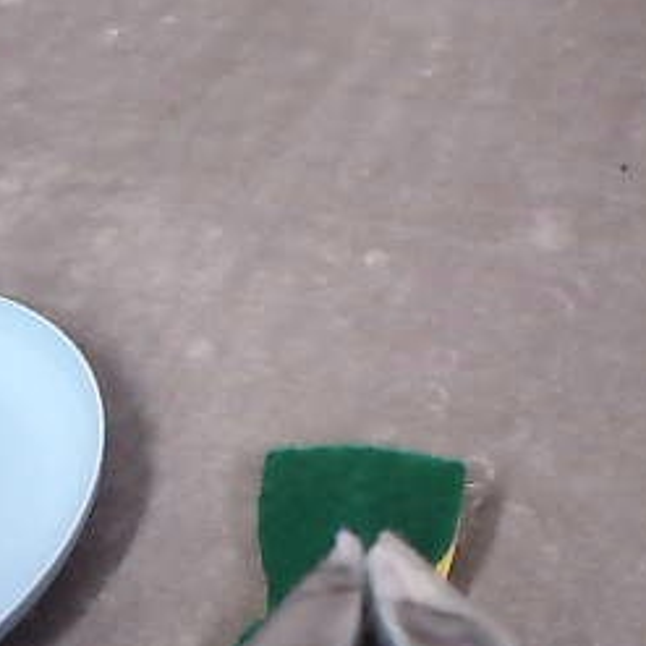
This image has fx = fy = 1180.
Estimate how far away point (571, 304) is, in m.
0.470
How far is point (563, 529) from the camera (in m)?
0.397
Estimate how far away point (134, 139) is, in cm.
57.5
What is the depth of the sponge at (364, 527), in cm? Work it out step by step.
True size ≈ 6.4 cm
Opposite edges: (257, 527), (461, 527)
Size in the image = 461 − 257 = 204 px
Distance = focal length × true size / size in the image = 1180 × 6.4 / 204 = 37.0 cm
